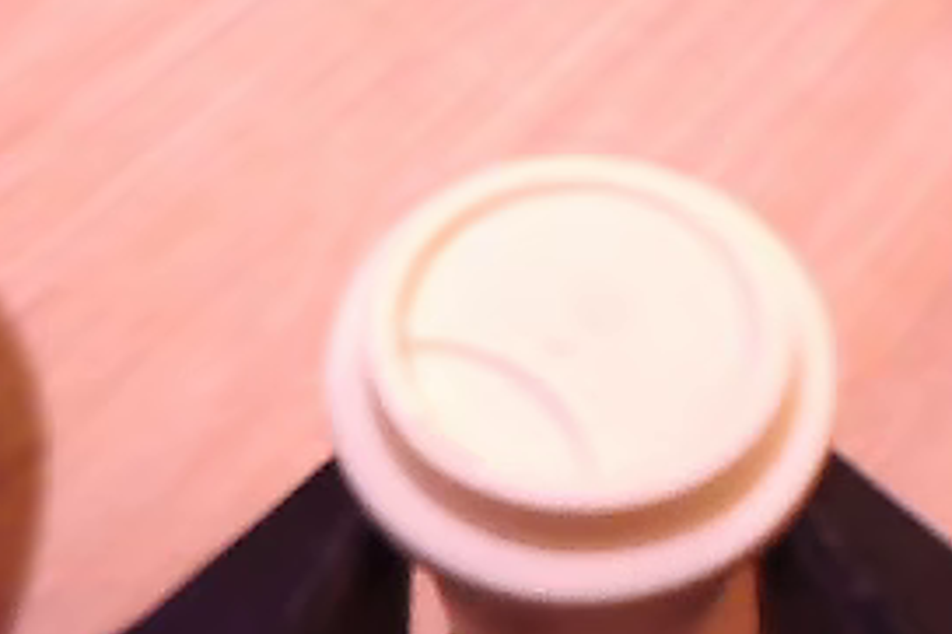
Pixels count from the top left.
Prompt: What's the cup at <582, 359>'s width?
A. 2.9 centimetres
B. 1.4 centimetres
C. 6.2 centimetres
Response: A.

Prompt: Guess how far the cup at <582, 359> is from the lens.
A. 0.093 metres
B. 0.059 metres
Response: A.

